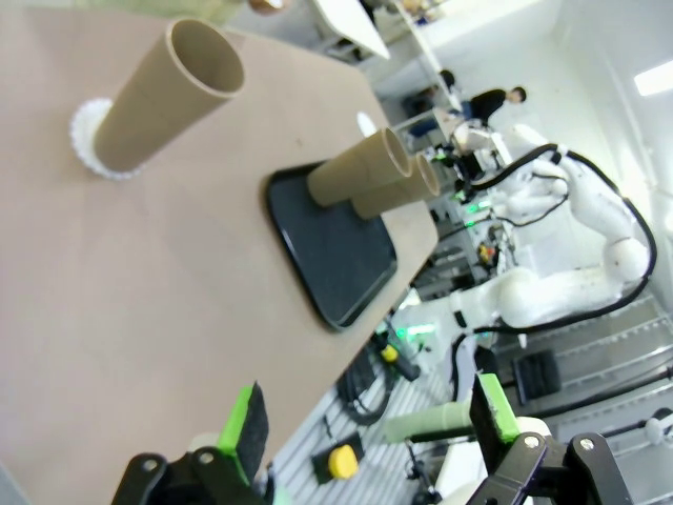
how far between the coaster at pixel x=86, y=134 and the black tray at pixel x=337, y=247
(A) 0.43 meters
(B) 0.63 meters
-> A
What distance is the black tray at pixel x=337, y=247 from the camera at?
(A) 3.06 meters
(B) 1.83 meters
(C) 0.65 meters
(D) 1.09 meters
-> C
Judging by depth only, is pixel x=251, y=289 nearer to the viewer than the coaster at pixel x=86, y=134?
(A) No
(B) Yes
-> A
Which has the larger depth value, pixel x=462, y=44 or pixel x=526, y=108?
(A) pixel x=526, y=108
(B) pixel x=462, y=44
-> A
Tell me how far it is between pixel x=462, y=44 and pixel x=574, y=354.
(A) 3.80 meters
(B) 8.09 meters
(C) 1.78 meters
-> A
